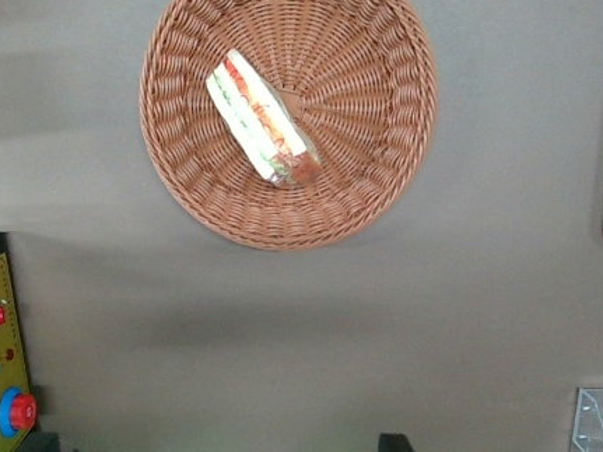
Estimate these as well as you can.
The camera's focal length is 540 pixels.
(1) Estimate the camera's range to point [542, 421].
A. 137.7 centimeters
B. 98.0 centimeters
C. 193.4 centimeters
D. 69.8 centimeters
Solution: D. 69.8 centimeters
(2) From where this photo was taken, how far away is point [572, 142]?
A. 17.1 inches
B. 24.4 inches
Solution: B. 24.4 inches
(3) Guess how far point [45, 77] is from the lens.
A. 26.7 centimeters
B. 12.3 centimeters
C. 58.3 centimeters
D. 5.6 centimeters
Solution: C. 58.3 centimeters
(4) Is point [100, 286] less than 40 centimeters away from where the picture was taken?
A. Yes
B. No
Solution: B. No
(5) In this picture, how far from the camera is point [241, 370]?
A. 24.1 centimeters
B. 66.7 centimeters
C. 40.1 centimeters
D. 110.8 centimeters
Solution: B. 66.7 centimeters
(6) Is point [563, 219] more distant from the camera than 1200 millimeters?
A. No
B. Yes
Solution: A. No
